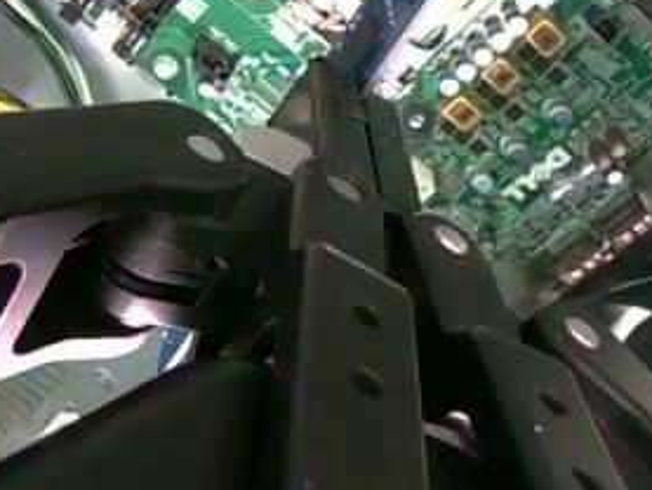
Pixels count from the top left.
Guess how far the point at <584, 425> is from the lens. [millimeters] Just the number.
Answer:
96
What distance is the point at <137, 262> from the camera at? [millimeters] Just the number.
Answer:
109
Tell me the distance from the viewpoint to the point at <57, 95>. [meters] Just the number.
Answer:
0.325
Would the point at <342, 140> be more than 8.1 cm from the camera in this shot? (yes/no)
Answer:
Yes
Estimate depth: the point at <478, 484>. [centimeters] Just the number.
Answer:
9.1
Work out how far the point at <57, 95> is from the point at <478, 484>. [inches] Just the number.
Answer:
10.6
